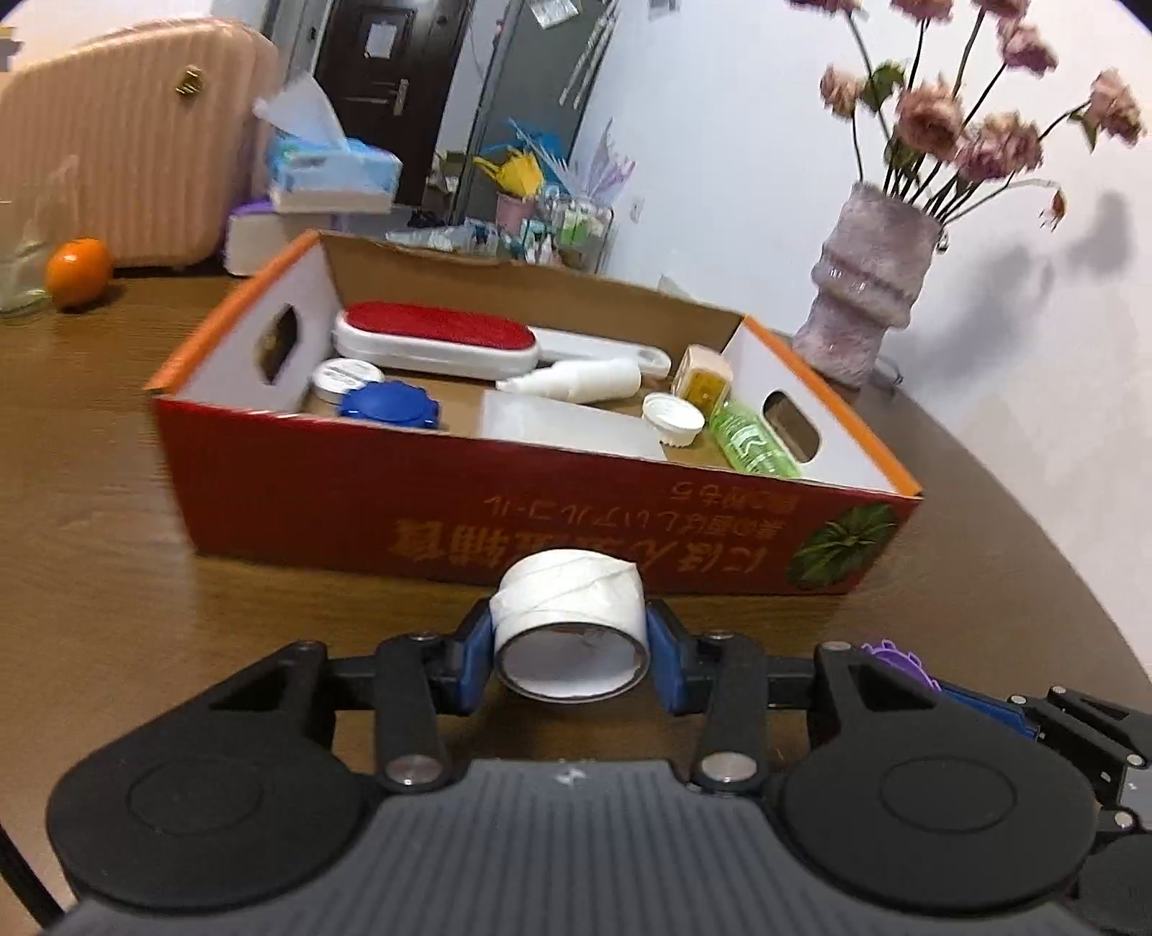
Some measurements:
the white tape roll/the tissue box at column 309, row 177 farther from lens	tissue box
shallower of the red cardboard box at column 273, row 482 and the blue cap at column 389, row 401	red cardboard box
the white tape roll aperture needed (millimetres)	39
